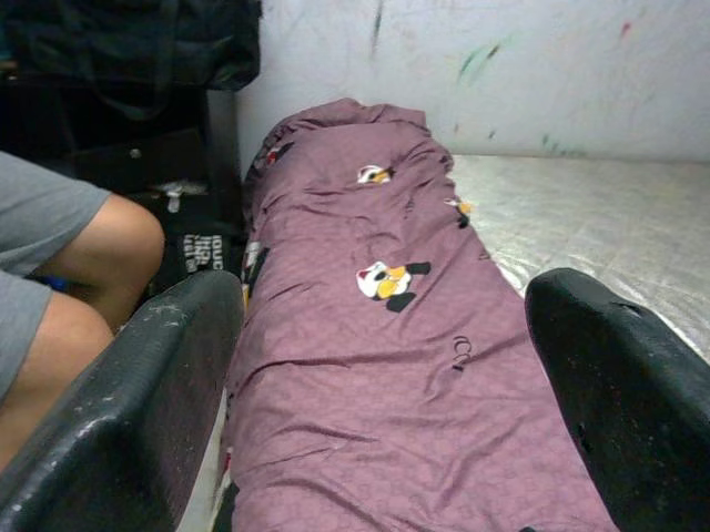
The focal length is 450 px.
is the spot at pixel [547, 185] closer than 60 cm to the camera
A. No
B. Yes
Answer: A. No
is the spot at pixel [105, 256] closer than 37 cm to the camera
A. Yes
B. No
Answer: B. No
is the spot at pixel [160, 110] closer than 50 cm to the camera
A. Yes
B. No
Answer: B. No
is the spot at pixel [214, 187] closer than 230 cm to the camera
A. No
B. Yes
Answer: B. Yes
